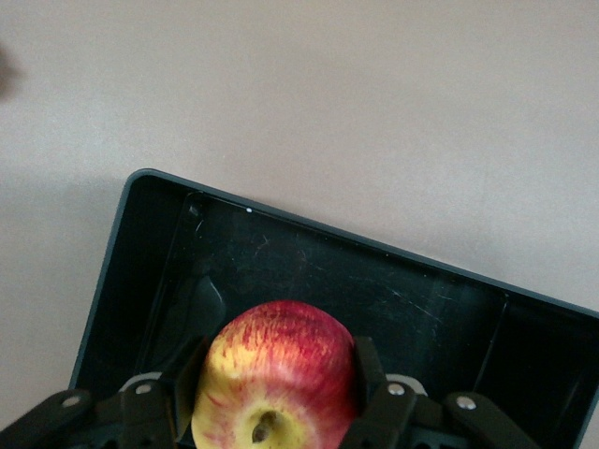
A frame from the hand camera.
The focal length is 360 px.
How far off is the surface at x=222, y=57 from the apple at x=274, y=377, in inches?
10.3 in
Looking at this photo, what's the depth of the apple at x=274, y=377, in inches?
5.0 in
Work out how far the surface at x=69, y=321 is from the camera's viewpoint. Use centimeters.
31.0 cm
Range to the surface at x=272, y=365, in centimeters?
12.9 cm
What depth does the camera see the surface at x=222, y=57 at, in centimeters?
29.5 cm
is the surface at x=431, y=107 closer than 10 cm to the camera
No
